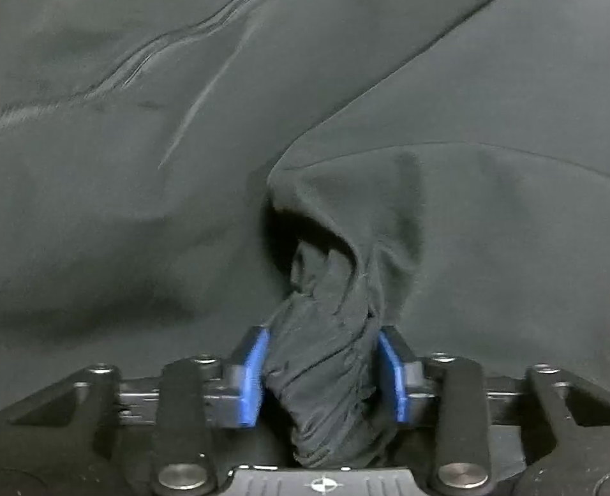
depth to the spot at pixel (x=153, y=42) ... 0.21 meters
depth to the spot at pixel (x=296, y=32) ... 0.19 meters
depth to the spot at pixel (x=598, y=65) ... 0.20 meters
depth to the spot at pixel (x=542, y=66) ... 0.19 meters
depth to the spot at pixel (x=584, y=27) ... 0.21 meters
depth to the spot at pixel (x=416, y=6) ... 0.19 meters
